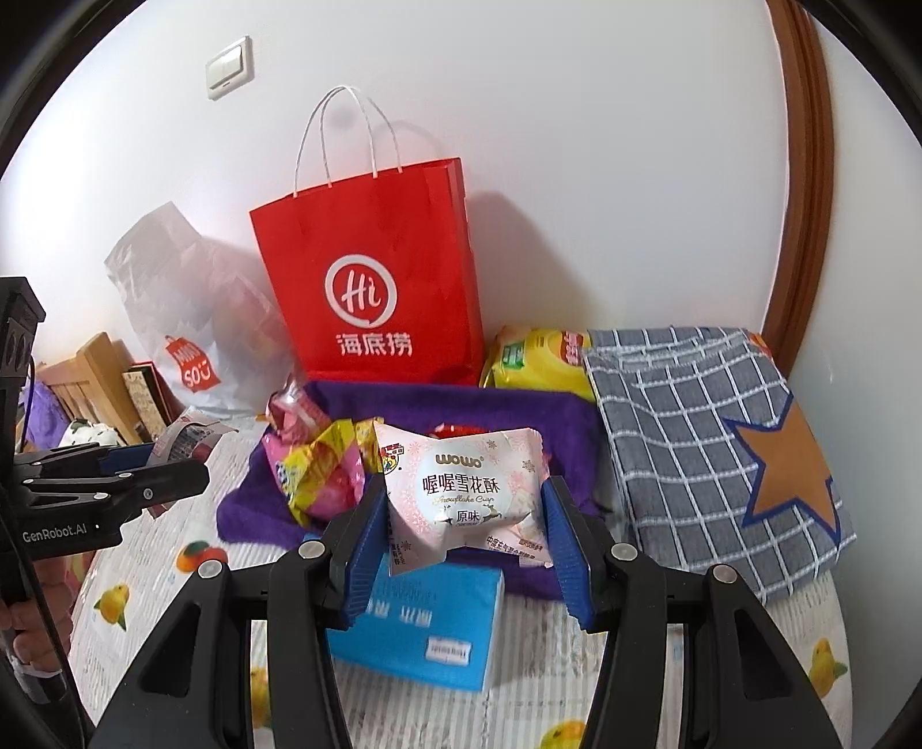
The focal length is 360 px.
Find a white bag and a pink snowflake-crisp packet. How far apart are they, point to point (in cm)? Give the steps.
White bag: at (212, 334), depth ≈ 34.5 cm
Pink snowflake-crisp packet: at (472, 490), depth ≈ 10.2 cm
Offset across the image ≈ 32.5 cm
Depth offset = 34.5 - 10.2 = 24.3 cm
Total distance = √(offset across the image² + depth offset²) = √(32.5² + 24.3²) = 40.6 cm
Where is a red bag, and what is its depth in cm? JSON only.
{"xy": [369, 261], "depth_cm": 32.3}
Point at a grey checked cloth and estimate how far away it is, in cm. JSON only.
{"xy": [667, 388], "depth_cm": 35.8}
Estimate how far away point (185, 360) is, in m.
0.371
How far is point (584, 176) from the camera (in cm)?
35.0
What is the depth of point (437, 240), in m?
0.299
